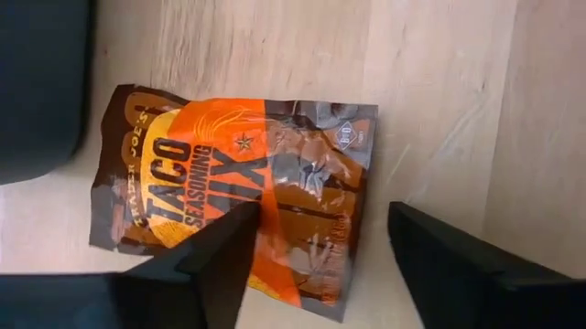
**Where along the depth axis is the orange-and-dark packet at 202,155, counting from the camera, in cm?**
11.2 centimeters

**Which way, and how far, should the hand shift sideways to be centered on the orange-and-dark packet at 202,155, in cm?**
Left: 4.5 centimeters

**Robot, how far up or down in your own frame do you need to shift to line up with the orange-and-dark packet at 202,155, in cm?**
Up: 2.1 centimeters

